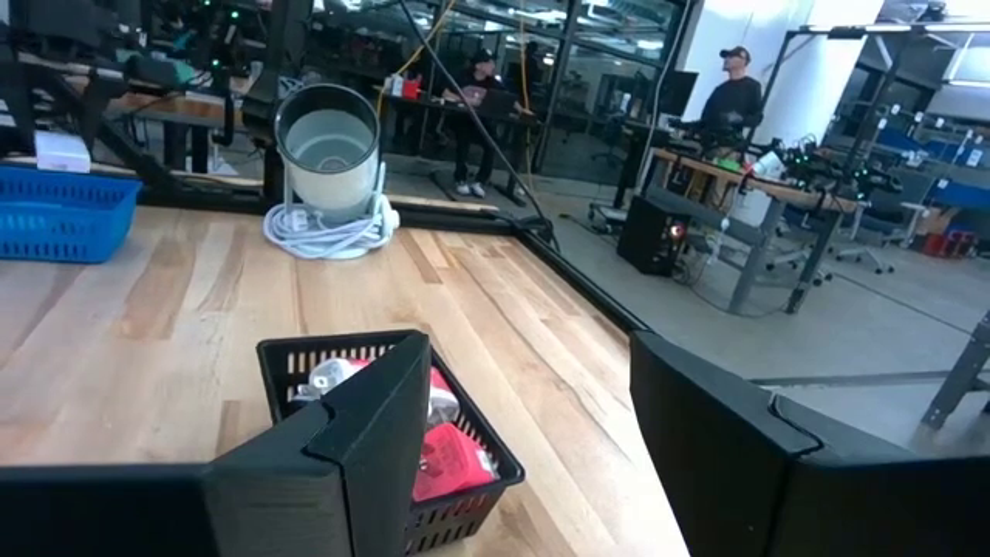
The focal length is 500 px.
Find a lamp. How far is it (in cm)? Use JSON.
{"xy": [342, 223], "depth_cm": 61.9}
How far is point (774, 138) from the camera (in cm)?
320.9
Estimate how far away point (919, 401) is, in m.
2.394
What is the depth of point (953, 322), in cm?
340.9
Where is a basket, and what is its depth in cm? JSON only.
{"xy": [449, 517], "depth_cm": 25.4}
